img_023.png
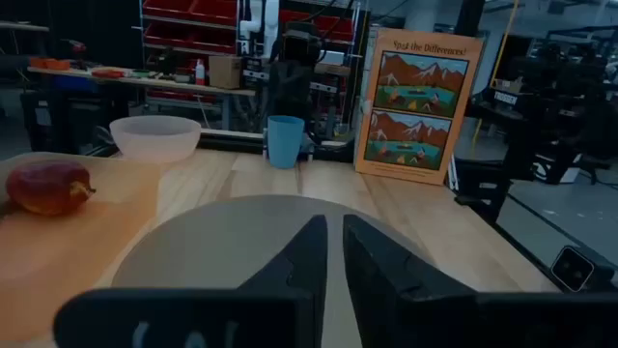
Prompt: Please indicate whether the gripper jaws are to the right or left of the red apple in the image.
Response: Right.

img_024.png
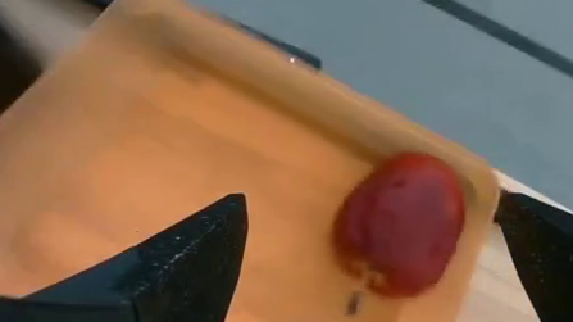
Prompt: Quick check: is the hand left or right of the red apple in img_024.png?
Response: Left.

